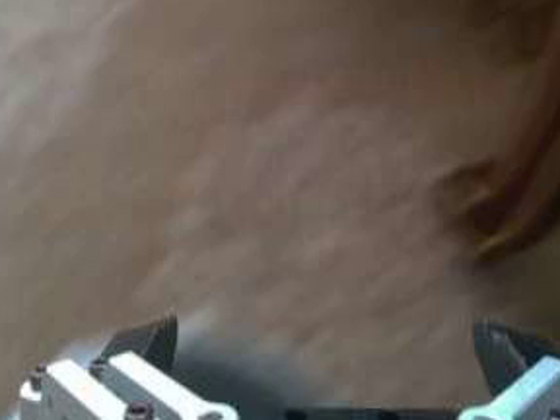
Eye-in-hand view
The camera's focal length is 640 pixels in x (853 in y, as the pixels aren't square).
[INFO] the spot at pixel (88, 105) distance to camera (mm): 657
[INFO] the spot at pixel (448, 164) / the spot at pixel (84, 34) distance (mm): 431
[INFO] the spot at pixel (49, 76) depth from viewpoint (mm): 655
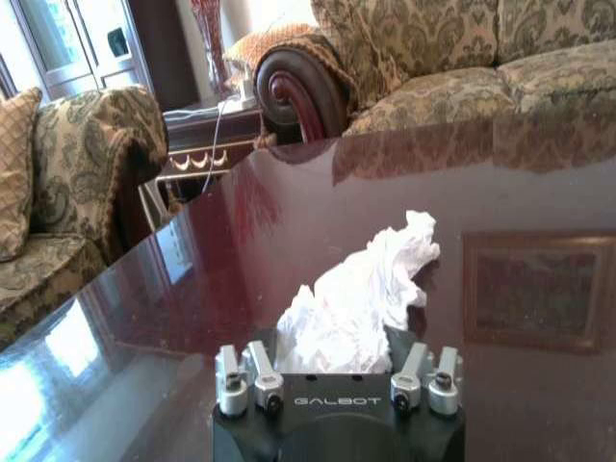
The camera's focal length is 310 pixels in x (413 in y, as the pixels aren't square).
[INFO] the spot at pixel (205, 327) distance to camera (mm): 263
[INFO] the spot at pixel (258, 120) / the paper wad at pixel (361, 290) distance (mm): 1121
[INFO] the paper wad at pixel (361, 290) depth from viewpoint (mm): 240
